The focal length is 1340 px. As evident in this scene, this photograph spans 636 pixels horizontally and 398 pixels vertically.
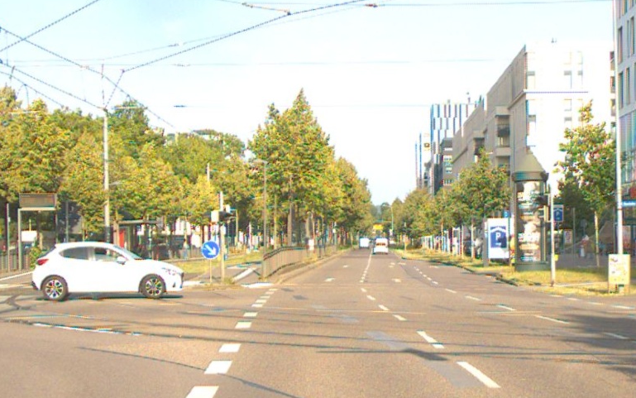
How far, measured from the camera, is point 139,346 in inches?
755

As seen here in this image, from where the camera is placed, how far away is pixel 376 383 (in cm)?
1365

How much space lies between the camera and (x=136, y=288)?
36029 millimetres

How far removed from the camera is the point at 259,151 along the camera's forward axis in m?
64.9

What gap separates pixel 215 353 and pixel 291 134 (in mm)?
48226

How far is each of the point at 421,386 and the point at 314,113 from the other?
6323 cm

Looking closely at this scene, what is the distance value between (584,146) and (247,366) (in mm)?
40972

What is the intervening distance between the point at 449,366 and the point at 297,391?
2.69 meters

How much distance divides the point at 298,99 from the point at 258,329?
53.4 meters

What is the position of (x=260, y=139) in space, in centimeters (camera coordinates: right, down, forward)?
(-277, -274, 6497)

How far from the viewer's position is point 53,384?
47.0ft

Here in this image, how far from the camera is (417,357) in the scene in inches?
666

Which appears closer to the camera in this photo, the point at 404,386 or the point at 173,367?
the point at 404,386

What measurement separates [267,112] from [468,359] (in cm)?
5065

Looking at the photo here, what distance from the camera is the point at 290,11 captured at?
26161 millimetres

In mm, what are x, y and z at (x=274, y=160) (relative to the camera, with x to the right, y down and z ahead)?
(-2080, -1742, 65219)

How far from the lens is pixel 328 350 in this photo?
18.2 meters

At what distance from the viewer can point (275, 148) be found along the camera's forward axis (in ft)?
213

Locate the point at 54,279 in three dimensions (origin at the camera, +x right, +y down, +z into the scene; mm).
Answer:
(-6967, 2051, 36000)

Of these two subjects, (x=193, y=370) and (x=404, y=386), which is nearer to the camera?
(x=404, y=386)
